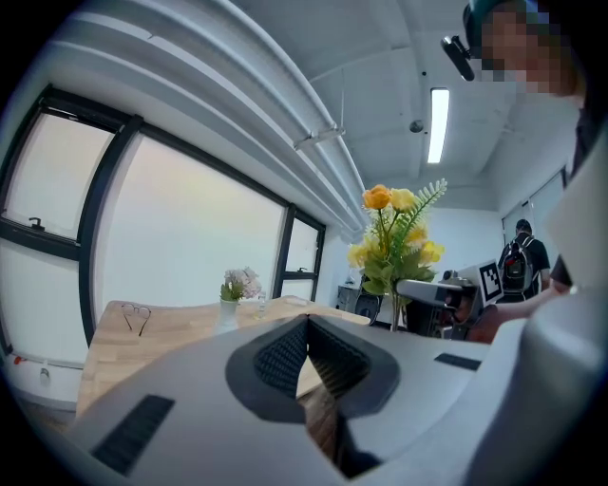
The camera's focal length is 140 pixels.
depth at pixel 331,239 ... 8 feet.
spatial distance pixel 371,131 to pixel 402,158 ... 3 feet.
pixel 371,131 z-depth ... 6 feet.
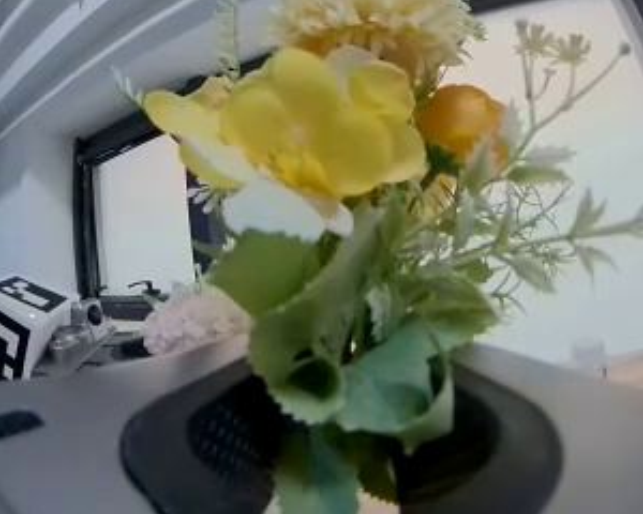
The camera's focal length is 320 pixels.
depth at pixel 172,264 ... 4 feet.
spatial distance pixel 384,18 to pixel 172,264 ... 4 feet.
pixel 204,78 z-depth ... 4 feet.
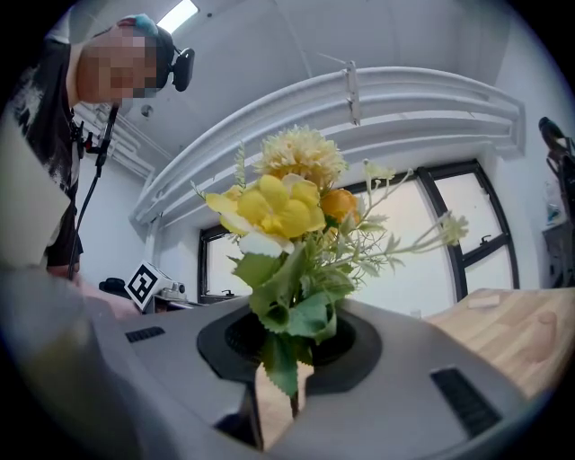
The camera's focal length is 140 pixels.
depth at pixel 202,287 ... 4 feet.
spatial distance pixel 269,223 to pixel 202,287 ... 6 feet.
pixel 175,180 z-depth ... 3 feet.
